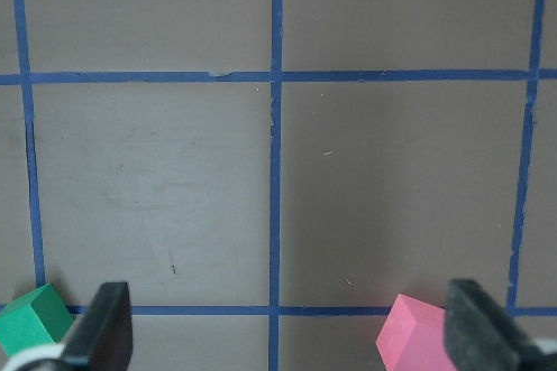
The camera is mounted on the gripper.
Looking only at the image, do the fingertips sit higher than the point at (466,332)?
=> Yes.
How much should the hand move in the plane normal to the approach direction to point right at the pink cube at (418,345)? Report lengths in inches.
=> Move the gripper 5.2 inches to the right and 7.3 inches down.
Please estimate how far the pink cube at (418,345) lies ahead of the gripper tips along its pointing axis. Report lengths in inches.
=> About 11.0 inches.
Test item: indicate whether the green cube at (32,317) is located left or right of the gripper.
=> Should be left.
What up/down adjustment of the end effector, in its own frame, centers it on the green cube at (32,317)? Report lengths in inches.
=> Looks like 6.6 inches down.
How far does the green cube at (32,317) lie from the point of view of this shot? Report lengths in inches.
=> Close to 19.0 inches.
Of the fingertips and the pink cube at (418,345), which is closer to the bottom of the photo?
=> The pink cube at (418,345) is nearer the bottom of the photo than the fingertips.
